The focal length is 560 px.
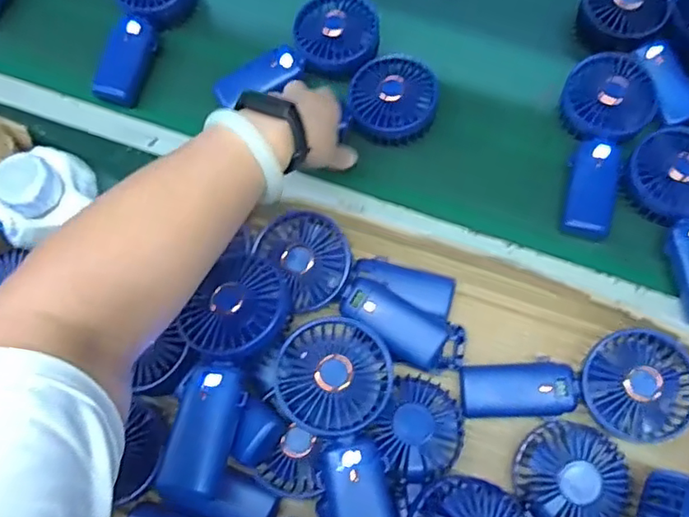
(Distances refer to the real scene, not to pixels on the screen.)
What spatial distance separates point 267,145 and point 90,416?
217mm

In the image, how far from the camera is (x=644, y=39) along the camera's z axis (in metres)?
0.569

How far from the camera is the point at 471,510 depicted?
37.0cm

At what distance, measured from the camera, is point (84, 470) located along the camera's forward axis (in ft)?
0.878

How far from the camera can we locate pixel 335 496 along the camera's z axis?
38.8 cm

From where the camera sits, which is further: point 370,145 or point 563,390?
point 370,145

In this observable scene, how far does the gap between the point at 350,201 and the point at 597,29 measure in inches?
12.56

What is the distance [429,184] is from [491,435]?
0.247 m

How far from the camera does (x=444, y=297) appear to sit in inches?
19.63

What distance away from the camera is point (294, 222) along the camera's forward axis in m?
0.496

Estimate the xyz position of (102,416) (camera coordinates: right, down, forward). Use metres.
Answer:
(-0.123, 0.082, 0.291)

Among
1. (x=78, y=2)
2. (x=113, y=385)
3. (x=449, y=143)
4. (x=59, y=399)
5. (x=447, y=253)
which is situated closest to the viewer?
(x=59, y=399)

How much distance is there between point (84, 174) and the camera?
0.442m

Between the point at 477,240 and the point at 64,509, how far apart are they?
1.313ft

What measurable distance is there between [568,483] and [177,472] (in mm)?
287

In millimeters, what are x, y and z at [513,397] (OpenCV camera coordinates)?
(139, 114, 450)

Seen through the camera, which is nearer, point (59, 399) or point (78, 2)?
point (59, 399)

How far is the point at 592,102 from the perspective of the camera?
1.763ft

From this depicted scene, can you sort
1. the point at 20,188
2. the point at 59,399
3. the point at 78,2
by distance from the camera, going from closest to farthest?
the point at 59,399 → the point at 20,188 → the point at 78,2

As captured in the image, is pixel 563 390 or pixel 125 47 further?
pixel 125 47

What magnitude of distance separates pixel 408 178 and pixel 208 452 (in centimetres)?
31.9

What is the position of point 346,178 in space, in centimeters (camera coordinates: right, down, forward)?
(0.4, -7.9, 56.5)

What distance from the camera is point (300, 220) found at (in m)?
0.496
